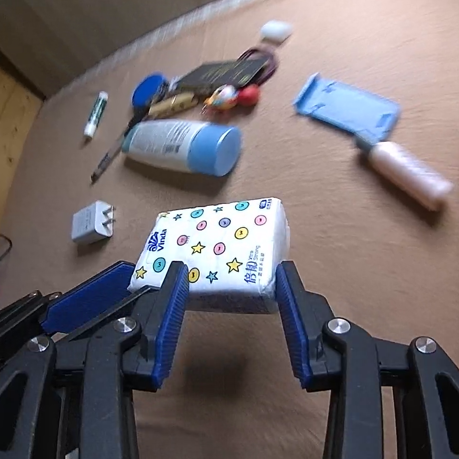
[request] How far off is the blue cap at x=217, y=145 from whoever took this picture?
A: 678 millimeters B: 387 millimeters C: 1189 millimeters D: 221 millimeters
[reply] D
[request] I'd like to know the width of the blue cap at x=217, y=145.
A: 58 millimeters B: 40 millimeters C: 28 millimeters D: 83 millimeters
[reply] B
